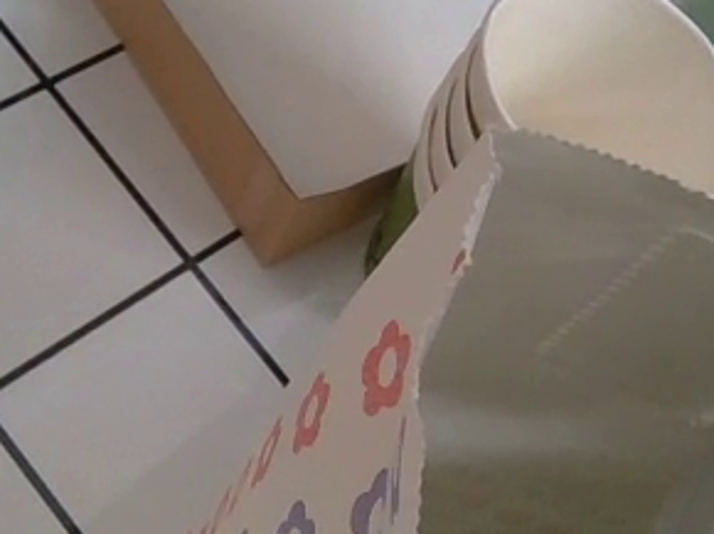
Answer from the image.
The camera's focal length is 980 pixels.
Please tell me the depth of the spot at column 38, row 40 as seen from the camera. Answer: Approximately 0.420 m.
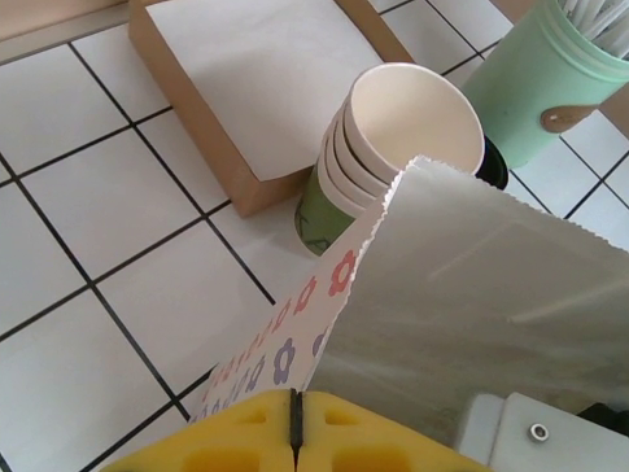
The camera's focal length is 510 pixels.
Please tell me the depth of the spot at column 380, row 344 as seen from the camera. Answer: Approximately 0.217 m.
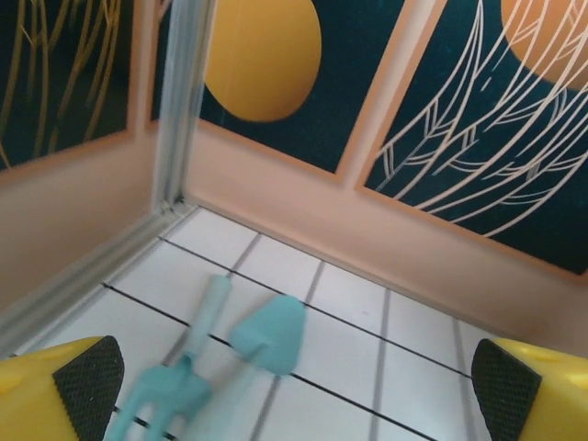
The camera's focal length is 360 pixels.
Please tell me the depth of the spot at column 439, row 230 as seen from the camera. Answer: Approximately 0.499 m.
